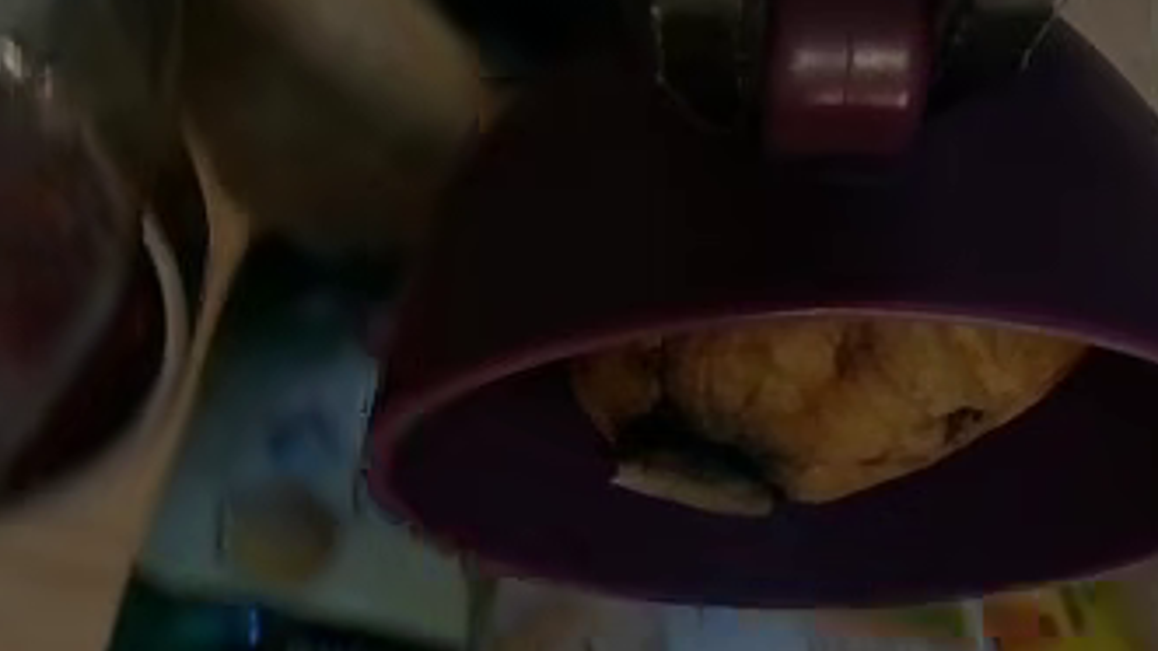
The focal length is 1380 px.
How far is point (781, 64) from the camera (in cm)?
8.4
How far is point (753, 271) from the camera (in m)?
0.092
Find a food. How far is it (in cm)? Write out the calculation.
Pixel: (746, 418)
Edges: (610, 438), (1064, 373)
Apparent size = √((1064 − 610)² + (438 − 373)²) = 459 px
Physical size ≈ 5.3 cm
Depth = focal length × physical size / apparent size = 1380 × 5.3 / 459 = 15.9 cm
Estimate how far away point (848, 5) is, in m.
0.081
